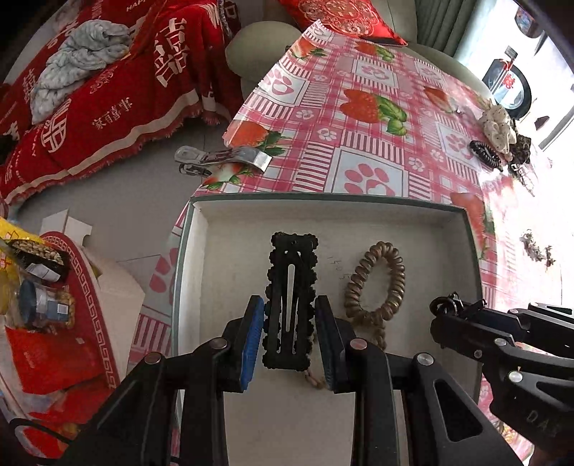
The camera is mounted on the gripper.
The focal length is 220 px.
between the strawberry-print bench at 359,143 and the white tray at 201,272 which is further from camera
the strawberry-print bench
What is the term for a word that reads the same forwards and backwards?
A palindrome
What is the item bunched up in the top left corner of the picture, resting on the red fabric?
It is a bundled piece of grey knitted or woven fabric.
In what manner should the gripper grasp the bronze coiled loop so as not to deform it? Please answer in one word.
Gently
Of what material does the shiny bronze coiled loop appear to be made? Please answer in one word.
Plastic
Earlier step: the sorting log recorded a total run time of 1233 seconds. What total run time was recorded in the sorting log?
1233 seconds
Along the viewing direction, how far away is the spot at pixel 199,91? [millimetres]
~596 mm
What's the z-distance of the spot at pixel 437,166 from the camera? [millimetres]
~190 mm
